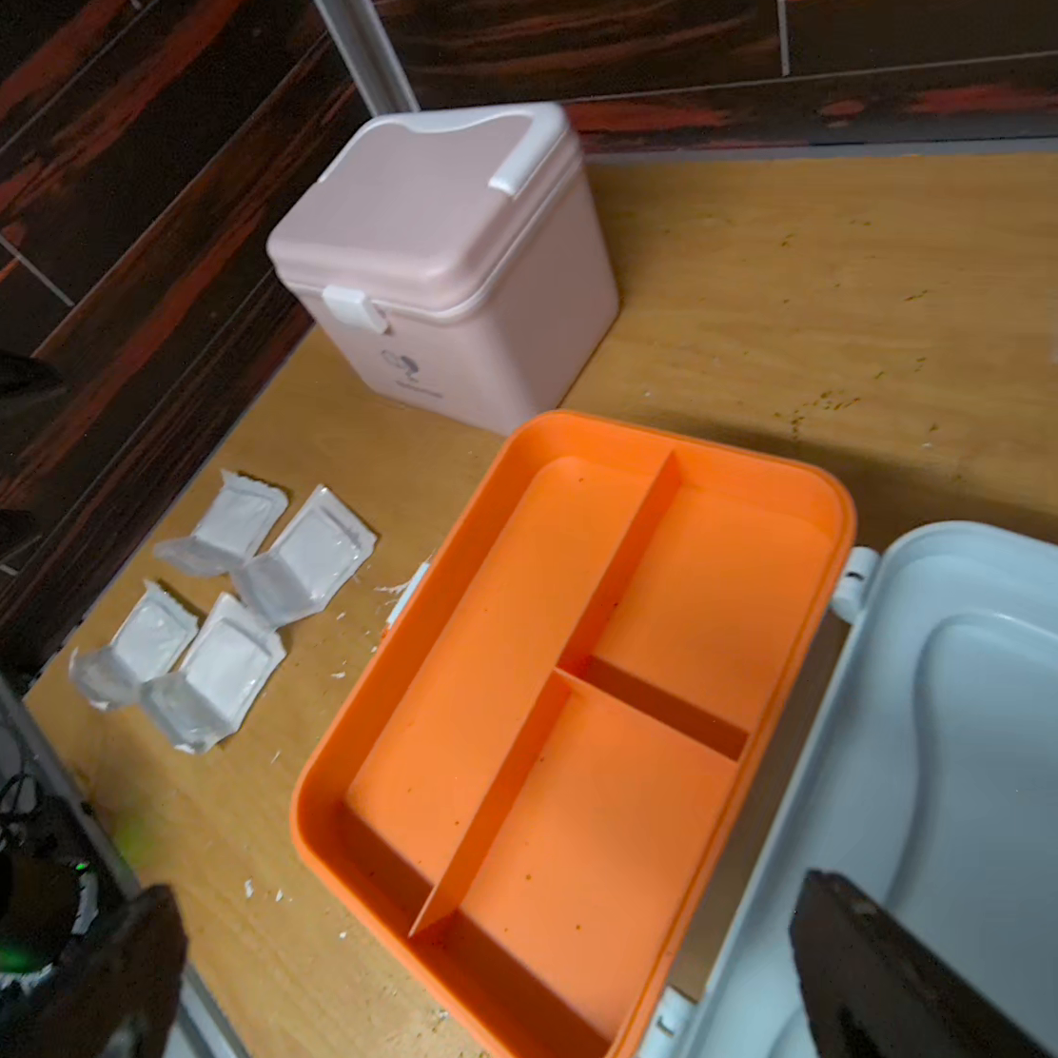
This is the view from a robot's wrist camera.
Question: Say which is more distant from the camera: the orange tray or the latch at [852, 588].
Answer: The orange tray.

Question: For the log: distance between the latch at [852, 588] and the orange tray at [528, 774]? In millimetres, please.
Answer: 133 millimetres.

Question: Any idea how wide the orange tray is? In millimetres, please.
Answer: 159 millimetres.

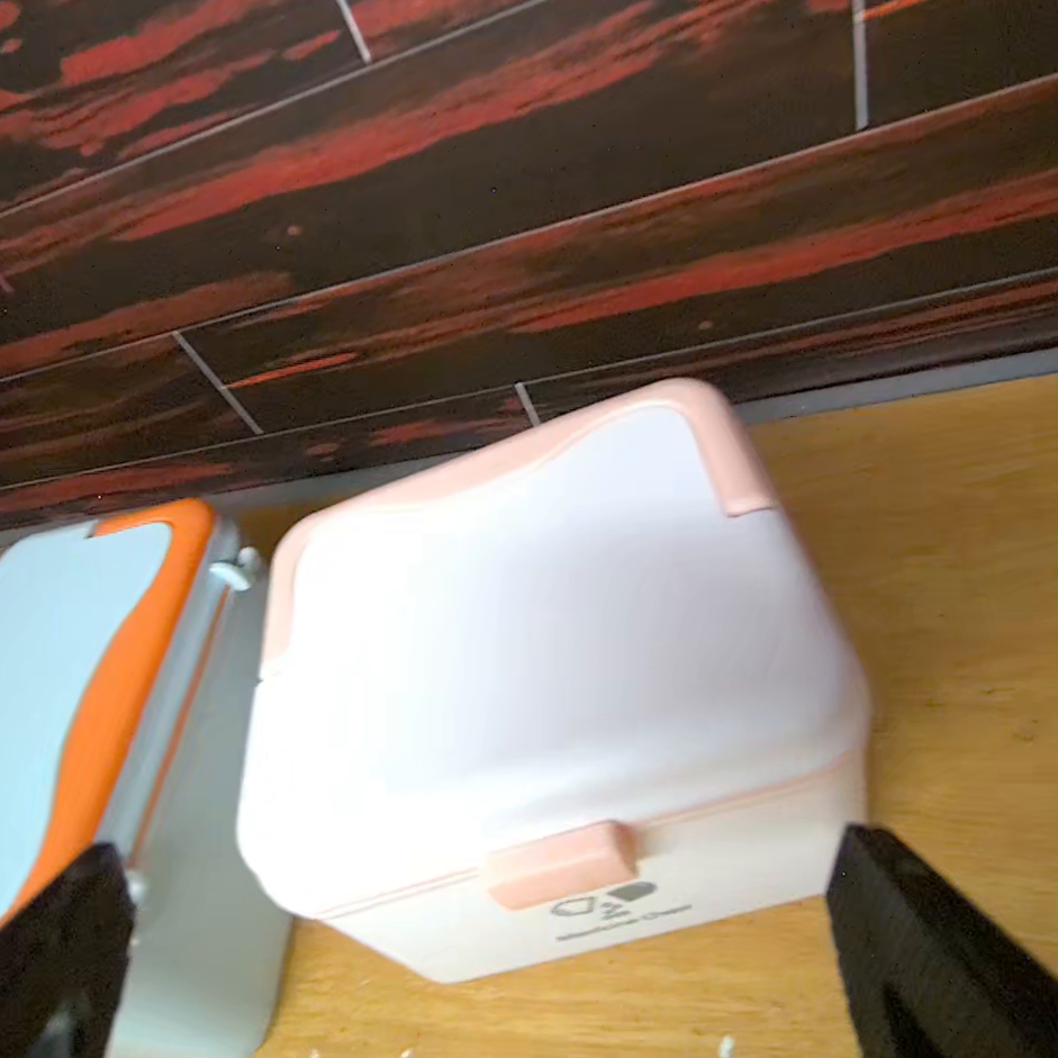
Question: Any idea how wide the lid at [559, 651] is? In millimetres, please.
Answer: 205 millimetres.

